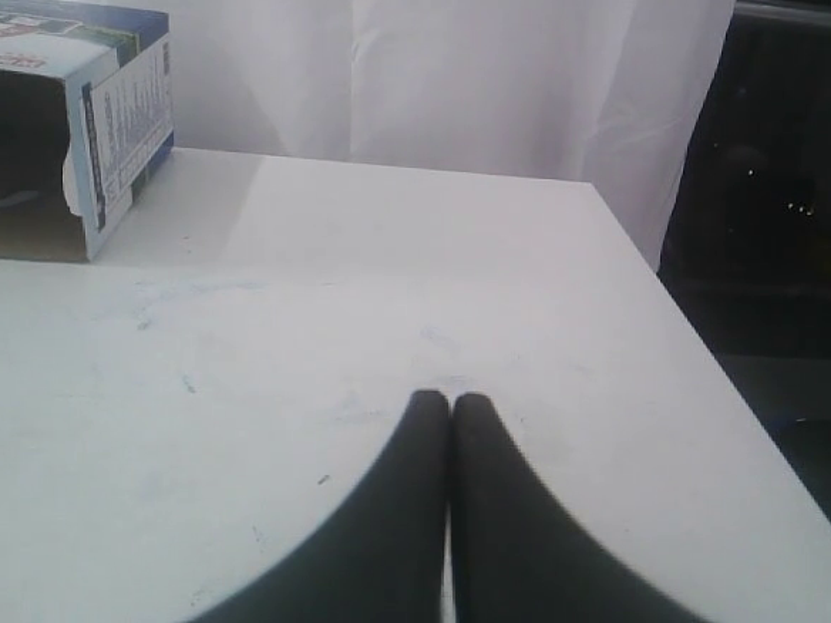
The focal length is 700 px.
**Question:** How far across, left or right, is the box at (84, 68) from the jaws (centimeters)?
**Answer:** My estimate is 23.5cm left.

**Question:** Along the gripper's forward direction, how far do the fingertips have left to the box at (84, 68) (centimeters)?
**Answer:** Something like 37.8cm.

